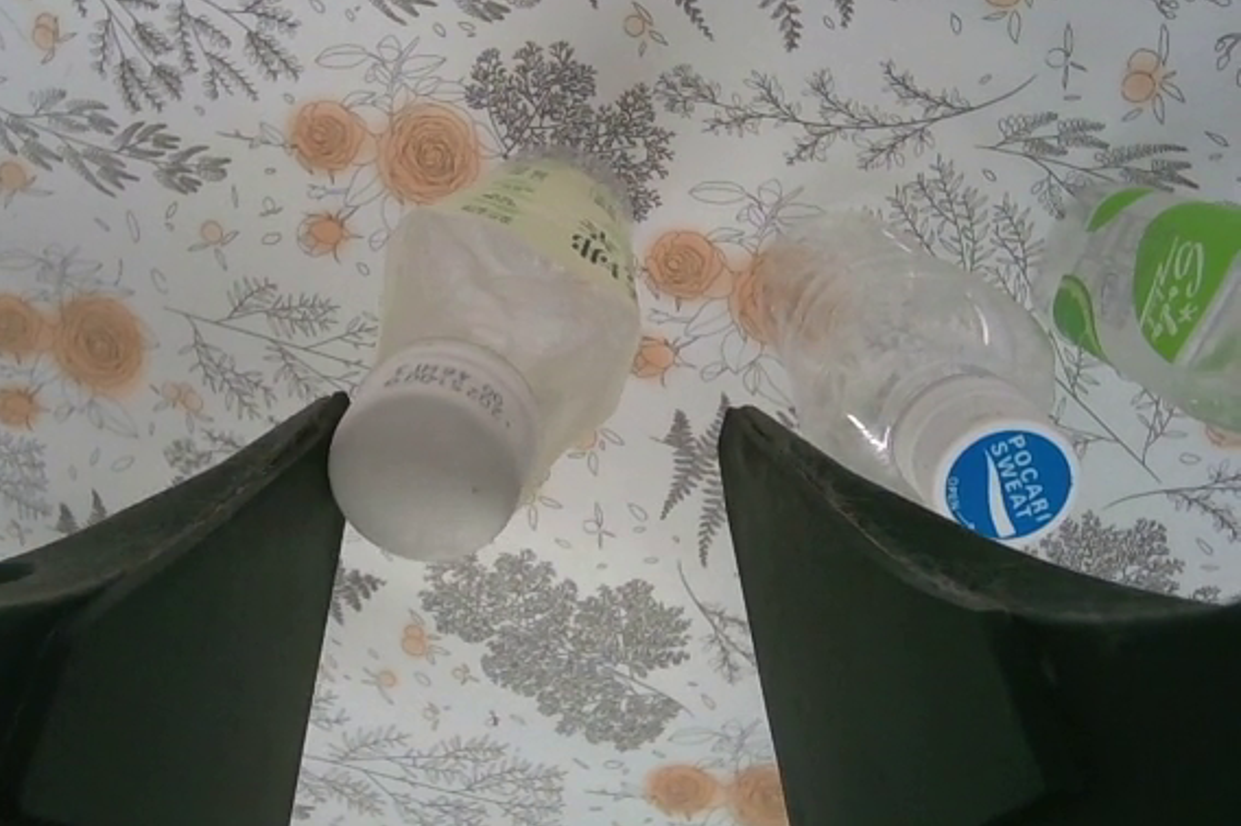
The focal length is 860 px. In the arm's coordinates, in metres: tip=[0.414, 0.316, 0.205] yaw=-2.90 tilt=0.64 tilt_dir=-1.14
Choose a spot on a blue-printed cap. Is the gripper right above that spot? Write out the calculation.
Blue-printed cap: at (1001, 481)
Spot straight below the gripper: (536, 417)
Offset right in the picture ≈ 0.091 m
Offset up in the picture ≈ -0.021 m
Picture right, in the arm's axes = (cos(yaw), sin(yaw)) = (cos(-2.90), sin(-2.90)) = (-0.971, -0.239)
Picture up, in the arm's axes = (-sin(yaw), cos(yaw)) = (0.239, -0.971)
Move = offset right · picture right + offset up · picture up = 0.091 · (-0.971, -0.239) + (-0.021) · (0.239, -0.971) = (-0.093, -0.001) m
Goal = tip + move = (0.414, 0.316) + (-0.093, -0.001) = (0.321, 0.315) m
Distance to move = √((-0.093)² + (-0.001)²) = 0.093 m
Lined up (within 0.02 m)? 0.093 ≥ 0.02, so no
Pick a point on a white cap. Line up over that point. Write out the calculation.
White cap: at (429, 468)
Spot straight below the gripper: (536, 417)
Offset right in the picture ≈ -0.012 m
Offset up in the picture ≈ 0.000 m
Picture right, in the arm's axes = (cos(yaw), sin(yaw)) = (cos(-2.90), sin(-2.90)) = (-0.971, -0.239)
Picture up, in the arm's axes = (-sin(yaw), cos(yaw)) = (0.239, -0.971)
Move = offset right · picture right + offset up · picture up = -0.012 · (-0.971, -0.239) + 0.000 · (0.239, -0.971) = (0.012, 0.003) m
Goal = tip + move = (0.414, 0.316) + (0.012, 0.003) = (0.426, 0.319) m
Distance to move = √(0.012² + 0.003²) = 0.012 m
Lined up before the move (within 0.02 m)? 0.012 < 0.02, so yes
